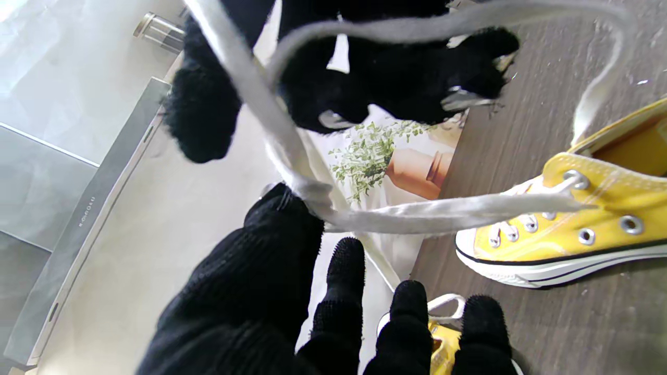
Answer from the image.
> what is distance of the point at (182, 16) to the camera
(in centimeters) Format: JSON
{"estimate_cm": 55.7}
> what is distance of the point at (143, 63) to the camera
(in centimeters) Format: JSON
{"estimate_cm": 53.8}
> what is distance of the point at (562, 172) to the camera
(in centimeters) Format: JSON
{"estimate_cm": 12.6}
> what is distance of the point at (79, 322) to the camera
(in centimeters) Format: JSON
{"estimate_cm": 44.9}
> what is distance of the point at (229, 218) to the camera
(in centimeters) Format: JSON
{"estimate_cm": 49.9}
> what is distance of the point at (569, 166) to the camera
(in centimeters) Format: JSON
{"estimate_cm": 12.2}
